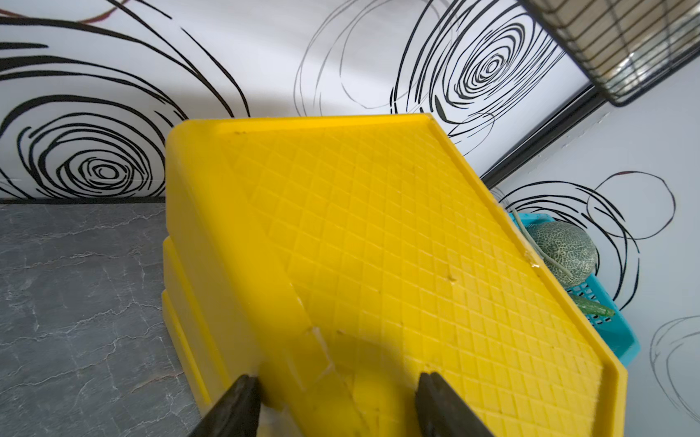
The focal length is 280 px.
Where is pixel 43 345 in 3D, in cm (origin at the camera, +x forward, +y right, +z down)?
(19.9, -23.9, 9.3)

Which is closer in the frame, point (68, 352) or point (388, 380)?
point (388, 380)

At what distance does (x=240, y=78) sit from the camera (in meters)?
0.270

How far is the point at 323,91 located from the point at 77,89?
0.733ft

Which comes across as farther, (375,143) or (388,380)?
(375,143)

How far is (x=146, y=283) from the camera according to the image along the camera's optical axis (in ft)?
0.840

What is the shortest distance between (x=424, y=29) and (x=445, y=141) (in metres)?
0.185

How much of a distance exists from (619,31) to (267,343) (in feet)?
0.711

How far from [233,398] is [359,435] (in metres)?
0.037

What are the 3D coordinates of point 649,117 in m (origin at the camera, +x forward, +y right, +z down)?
(0.533, 0.541, -0.170)

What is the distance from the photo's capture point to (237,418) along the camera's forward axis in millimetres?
70

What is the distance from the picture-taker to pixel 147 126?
0.264 m

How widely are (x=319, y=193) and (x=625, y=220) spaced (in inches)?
27.55

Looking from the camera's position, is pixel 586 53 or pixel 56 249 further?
pixel 56 249

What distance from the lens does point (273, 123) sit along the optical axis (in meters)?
0.123

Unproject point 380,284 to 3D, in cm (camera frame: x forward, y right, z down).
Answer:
(11.2, 1.2, 2.5)

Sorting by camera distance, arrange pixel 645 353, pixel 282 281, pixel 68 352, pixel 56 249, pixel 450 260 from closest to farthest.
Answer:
pixel 282 281 < pixel 450 260 < pixel 68 352 < pixel 56 249 < pixel 645 353

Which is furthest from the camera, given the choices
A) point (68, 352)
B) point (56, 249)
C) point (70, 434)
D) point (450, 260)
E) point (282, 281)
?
point (56, 249)

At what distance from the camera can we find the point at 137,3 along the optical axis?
19.6 centimetres

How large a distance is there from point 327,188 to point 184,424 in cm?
23.7

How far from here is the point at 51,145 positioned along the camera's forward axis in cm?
23.8

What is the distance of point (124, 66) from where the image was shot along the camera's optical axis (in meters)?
0.221

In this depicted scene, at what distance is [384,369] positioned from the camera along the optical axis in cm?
9.3
